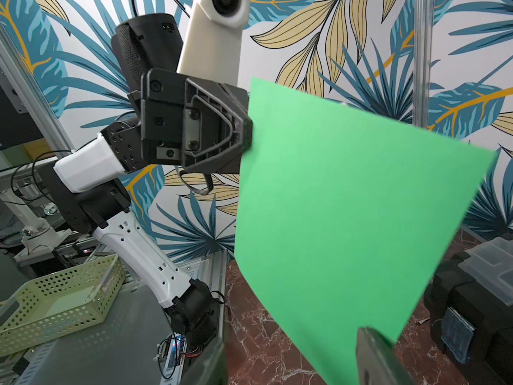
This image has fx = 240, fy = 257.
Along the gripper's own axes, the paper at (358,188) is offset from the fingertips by 0.024 m to the right, 0.053 m up and 0.018 m forward.
